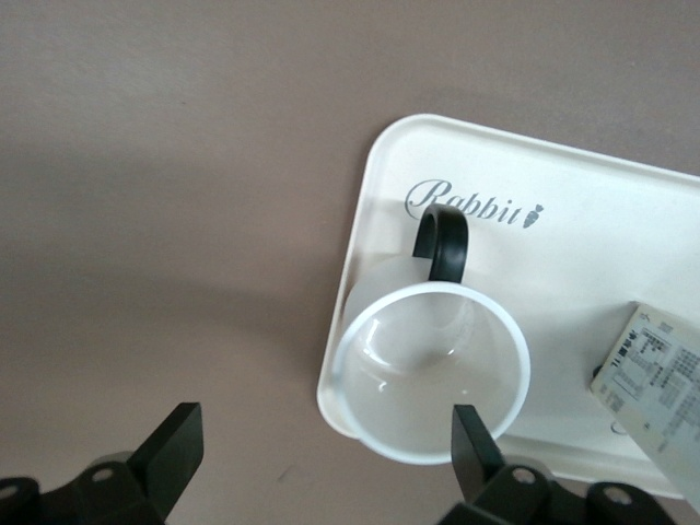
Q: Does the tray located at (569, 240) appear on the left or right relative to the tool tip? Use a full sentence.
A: With respect to the fingers, the tray located at (569, 240) is located on the right.
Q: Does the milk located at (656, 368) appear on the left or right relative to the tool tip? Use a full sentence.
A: With respect to the fingers, the milk located at (656, 368) is located on the right.
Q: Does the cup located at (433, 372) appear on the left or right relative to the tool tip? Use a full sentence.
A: With respect to the fingers, the cup located at (433, 372) is located on the right.
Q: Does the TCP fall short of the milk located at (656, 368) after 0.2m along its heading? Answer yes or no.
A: No.
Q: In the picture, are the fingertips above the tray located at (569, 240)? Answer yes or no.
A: No.
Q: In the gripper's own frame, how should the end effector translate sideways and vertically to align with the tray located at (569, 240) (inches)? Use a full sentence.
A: The sideways and vertical offset from the gripper's axis to the tray located at (569, 240) is 5.9in to the right and 2.7in up.
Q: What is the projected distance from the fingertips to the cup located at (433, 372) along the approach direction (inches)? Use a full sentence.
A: The remaining forward travel before the fingers are even with the cup located at (433, 372) is 4.9in.
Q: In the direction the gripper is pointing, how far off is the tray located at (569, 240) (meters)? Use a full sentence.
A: To be level with the tray located at (569, 240), the gripper must still advance 0.117m.
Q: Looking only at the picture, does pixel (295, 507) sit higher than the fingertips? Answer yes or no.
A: No.
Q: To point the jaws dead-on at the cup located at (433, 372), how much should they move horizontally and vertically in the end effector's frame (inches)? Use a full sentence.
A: In the gripper's own frame, pointing the fingers straight at the cup located at (433, 372) calls for a shift of 2.6in to the right and 0.8in down.
